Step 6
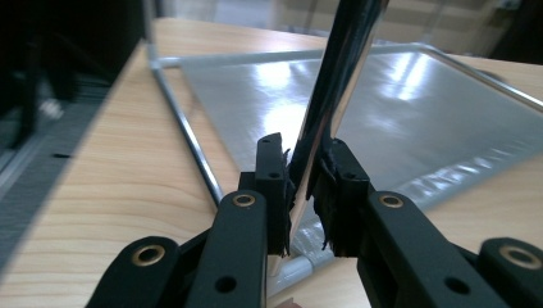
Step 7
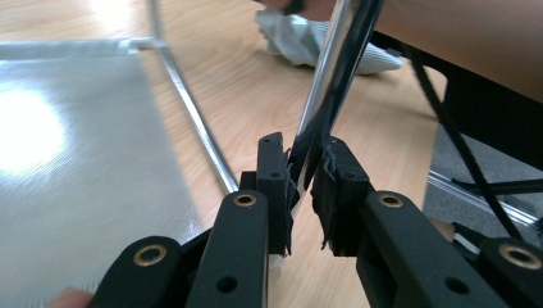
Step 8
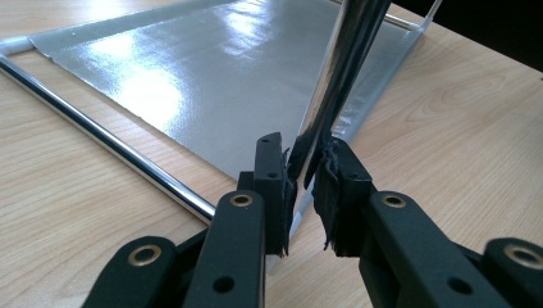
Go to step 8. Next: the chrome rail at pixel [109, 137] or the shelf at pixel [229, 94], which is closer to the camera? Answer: chrome rail
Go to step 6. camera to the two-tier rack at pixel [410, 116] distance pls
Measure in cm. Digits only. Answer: 32.2
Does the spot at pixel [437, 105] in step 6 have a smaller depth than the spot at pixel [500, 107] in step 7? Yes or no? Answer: yes
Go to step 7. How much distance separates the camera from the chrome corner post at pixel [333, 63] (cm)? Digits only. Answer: 7.3
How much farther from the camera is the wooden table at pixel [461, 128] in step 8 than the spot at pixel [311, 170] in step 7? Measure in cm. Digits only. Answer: 17.4
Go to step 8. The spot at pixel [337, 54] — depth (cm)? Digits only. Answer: 7.3
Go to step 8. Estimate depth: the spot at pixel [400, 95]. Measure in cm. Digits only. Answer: 29.4
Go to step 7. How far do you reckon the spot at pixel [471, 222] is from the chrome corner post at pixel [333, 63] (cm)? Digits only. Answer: 136.3
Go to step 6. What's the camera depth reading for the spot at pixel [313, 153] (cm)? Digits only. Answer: 9.2
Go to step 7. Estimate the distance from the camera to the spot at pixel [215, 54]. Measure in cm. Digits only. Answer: 31.2
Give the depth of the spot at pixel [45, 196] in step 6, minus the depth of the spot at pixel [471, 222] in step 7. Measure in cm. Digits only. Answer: -23.9
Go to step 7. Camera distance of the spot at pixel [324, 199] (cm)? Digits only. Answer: 8.8
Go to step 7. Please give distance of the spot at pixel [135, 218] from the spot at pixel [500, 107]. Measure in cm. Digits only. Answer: 135.4
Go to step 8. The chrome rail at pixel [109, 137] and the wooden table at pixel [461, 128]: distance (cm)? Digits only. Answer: 30.4
